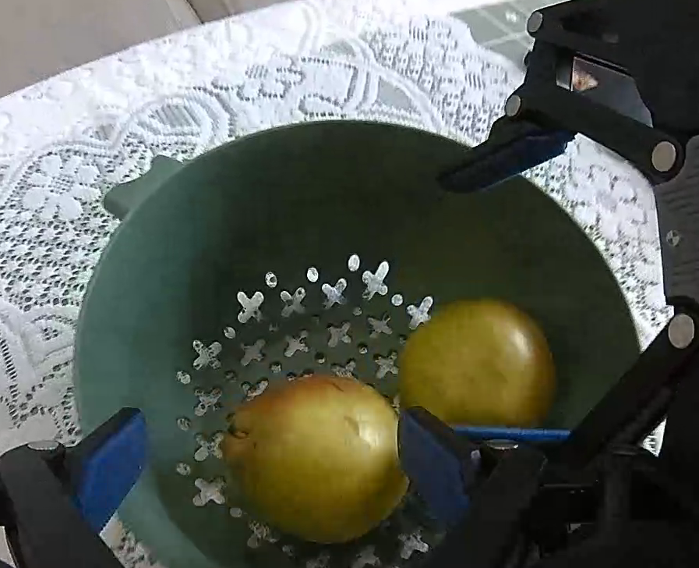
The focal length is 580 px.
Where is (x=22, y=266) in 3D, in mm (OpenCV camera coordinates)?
(-170, -9, 271)

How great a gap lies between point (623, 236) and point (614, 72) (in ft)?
0.728

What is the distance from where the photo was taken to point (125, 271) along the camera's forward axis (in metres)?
0.192

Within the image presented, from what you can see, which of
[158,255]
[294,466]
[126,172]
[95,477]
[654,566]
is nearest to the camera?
[654,566]

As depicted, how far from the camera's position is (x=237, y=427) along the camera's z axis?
191 millimetres

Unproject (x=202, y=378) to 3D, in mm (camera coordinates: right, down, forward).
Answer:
(-64, 42, 248)

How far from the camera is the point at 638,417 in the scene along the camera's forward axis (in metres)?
0.118

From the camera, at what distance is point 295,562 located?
20.7cm

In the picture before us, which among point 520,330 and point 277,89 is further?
point 277,89

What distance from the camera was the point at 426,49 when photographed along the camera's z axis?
1.365 feet

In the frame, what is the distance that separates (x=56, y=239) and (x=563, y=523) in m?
0.280

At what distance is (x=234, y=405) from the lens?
9.70 inches

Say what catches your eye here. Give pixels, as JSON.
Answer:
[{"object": "green colander", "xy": [425, 195]}]

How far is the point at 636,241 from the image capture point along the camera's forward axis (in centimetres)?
33.4

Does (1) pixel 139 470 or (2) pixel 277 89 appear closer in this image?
(1) pixel 139 470

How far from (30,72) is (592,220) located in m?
0.404

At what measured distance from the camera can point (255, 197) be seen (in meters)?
0.236

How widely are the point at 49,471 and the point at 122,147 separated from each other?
0.279 metres
